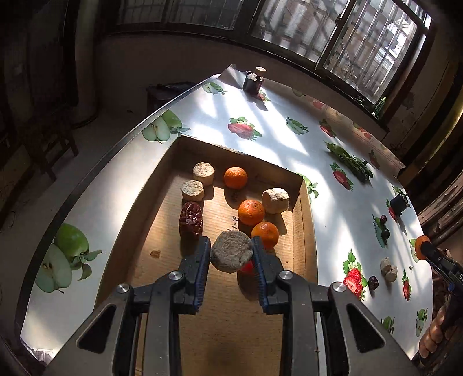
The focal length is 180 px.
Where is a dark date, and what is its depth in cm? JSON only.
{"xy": [190, 222], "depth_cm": 17.8}
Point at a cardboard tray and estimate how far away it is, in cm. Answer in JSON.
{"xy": [230, 337], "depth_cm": 13.9}
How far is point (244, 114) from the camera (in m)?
0.407
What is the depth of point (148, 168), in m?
0.232
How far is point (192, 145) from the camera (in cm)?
24.6
